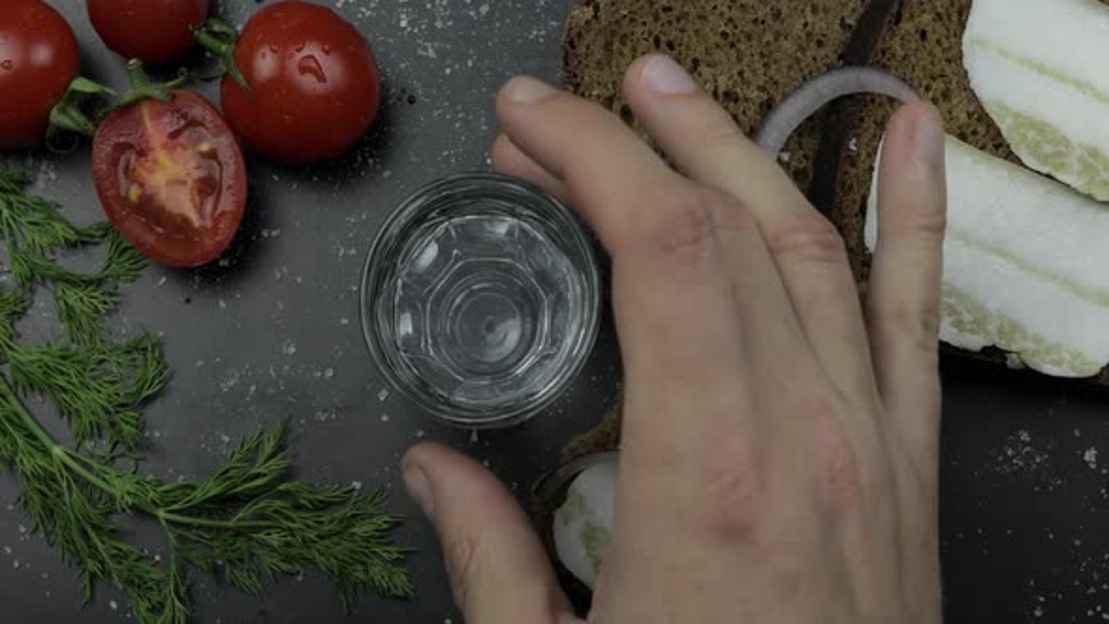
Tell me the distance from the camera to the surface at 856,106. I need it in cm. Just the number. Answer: 43.5
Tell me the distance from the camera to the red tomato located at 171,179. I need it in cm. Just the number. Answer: 42.5
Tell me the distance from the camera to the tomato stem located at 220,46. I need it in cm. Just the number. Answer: 42.4
